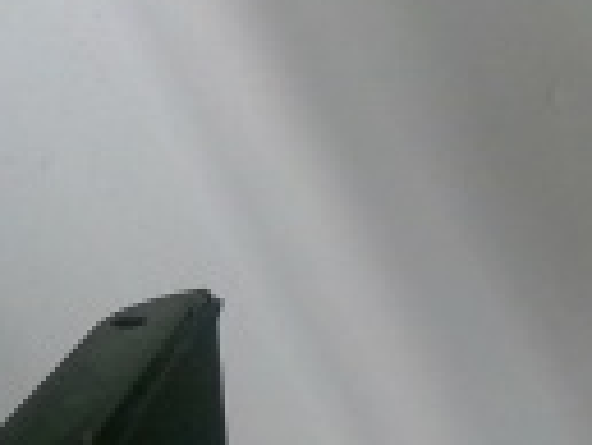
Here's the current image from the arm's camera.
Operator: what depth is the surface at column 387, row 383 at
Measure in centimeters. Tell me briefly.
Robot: Estimated at 25.9 cm.
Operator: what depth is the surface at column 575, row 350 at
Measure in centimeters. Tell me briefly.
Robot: Estimated at 25.2 cm.
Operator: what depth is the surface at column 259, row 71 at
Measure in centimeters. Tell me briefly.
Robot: Estimated at 26.6 cm.
